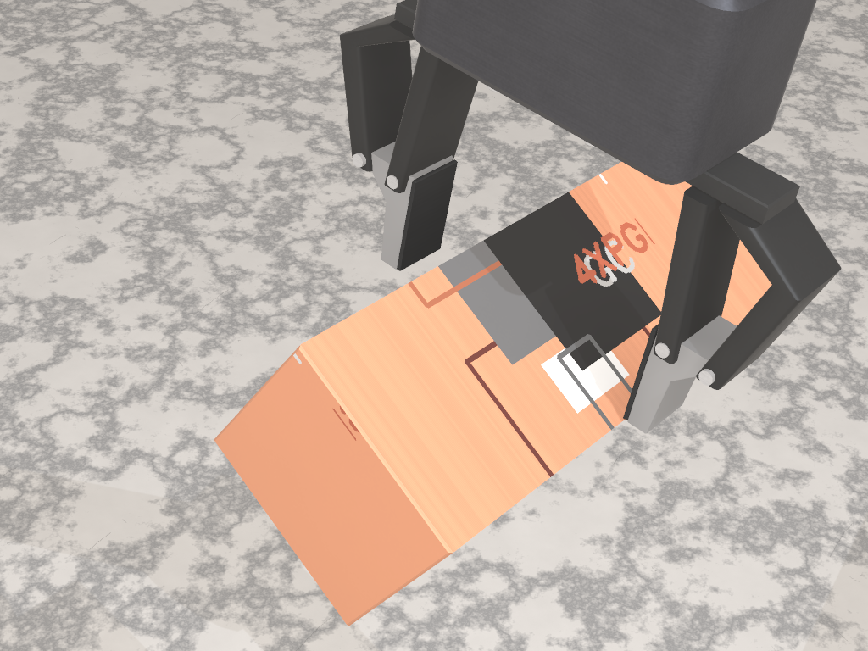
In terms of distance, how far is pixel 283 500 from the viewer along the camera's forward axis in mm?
433

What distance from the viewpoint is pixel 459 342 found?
427 mm

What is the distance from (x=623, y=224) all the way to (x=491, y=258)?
0.196 ft

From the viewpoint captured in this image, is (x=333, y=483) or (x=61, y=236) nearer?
(x=333, y=483)

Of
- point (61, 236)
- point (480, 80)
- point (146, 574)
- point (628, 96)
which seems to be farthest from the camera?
point (61, 236)

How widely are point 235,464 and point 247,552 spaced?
1050 millimetres

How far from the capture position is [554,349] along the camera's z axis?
0.444 metres

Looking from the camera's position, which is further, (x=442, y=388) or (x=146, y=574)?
(x=146, y=574)

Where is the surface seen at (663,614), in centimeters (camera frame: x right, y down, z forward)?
(22.3, 28.1, 142.7)

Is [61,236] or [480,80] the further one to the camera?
[61,236]

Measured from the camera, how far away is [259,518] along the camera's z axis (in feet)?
4.947

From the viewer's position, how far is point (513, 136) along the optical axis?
7.126ft

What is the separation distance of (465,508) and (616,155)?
103 mm

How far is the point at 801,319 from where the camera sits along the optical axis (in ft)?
6.016

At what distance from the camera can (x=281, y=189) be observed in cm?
202.2

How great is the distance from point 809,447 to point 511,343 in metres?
1.271

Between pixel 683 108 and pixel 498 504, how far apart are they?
12.0 cm

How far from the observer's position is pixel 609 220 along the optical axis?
48.3 cm

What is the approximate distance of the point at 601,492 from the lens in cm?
156.3

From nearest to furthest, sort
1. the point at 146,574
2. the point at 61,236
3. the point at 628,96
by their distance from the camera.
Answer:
the point at 628,96 → the point at 146,574 → the point at 61,236

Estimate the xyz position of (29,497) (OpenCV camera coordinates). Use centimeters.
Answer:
(-41.8, 17.7, 151.7)

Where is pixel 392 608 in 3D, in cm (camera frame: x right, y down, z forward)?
(-4.0, 27.3, 141.8)

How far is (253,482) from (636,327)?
0.130 metres
